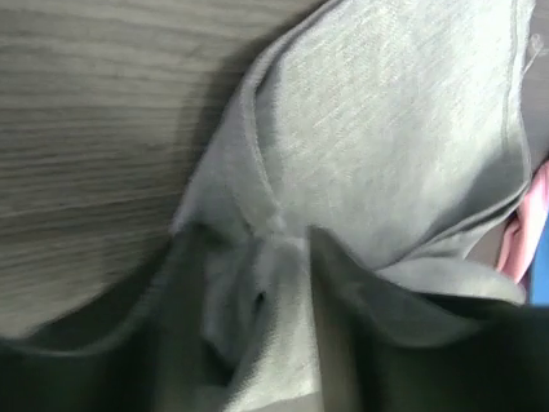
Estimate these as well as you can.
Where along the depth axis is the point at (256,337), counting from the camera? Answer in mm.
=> 149 millimetres.
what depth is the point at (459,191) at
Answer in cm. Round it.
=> The point at (459,191) sits about 28 centimetres away.
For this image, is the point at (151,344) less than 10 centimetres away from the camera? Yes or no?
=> Yes.
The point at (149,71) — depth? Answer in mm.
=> I'd say 122 millimetres.
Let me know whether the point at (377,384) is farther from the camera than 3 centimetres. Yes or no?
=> Yes.
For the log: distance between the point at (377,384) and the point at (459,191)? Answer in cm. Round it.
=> I'd say 23 centimetres.
